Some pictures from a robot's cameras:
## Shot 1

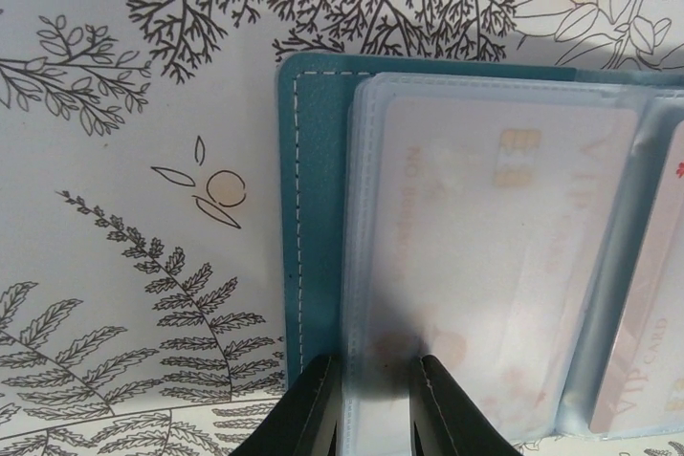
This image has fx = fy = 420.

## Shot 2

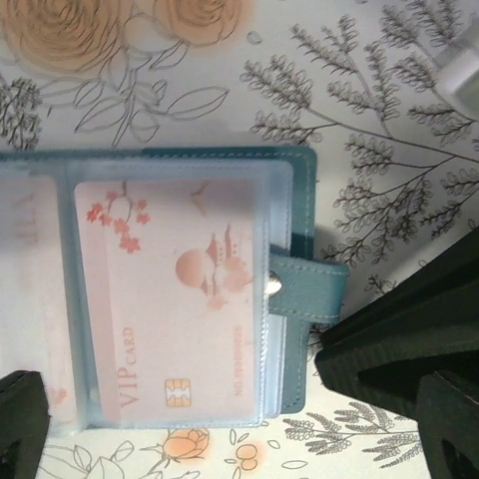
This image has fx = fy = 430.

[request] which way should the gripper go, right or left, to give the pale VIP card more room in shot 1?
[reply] left
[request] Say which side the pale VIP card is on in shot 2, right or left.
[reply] left
